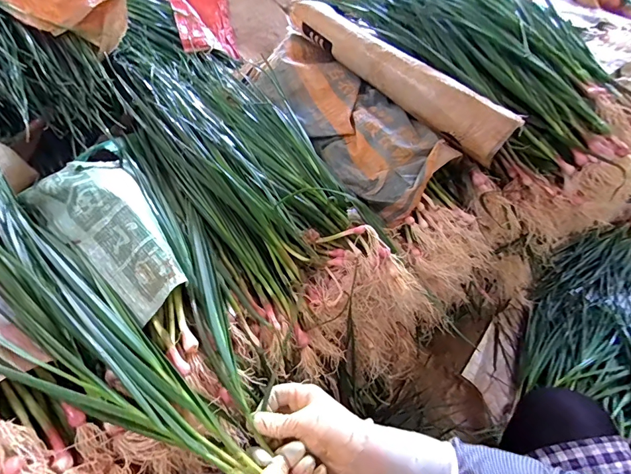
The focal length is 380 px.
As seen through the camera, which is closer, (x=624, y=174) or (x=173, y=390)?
(x=173, y=390)

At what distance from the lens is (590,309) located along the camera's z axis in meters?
1.074

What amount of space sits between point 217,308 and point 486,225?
1.442 feet

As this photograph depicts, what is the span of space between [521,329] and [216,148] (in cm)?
91.2

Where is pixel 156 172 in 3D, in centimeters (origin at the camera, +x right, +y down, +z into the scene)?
(-24.1, -9.8, 57.8)

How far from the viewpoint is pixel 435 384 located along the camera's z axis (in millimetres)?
888

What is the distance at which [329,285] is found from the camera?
0.573 meters

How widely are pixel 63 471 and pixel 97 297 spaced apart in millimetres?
162

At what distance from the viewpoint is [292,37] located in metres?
0.743

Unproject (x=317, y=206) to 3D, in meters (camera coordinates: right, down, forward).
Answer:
(0.003, -0.046, 0.585)

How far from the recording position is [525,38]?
2.111ft

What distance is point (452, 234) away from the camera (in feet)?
1.952

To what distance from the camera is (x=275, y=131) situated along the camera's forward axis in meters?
0.632

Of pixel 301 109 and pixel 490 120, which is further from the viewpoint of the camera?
pixel 301 109

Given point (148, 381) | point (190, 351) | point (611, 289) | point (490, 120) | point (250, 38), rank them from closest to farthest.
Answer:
point (148, 381) < point (190, 351) < point (490, 120) < point (250, 38) < point (611, 289)

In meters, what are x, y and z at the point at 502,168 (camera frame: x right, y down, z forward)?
(0.314, -0.116, 0.651)

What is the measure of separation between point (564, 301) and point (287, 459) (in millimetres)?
1043

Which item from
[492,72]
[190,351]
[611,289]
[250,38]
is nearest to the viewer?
[190,351]

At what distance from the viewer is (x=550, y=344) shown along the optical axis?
96.8 cm

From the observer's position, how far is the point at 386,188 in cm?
58.1

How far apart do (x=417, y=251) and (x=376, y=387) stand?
326 mm

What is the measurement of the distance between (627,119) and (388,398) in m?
0.651

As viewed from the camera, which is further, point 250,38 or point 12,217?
point 250,38
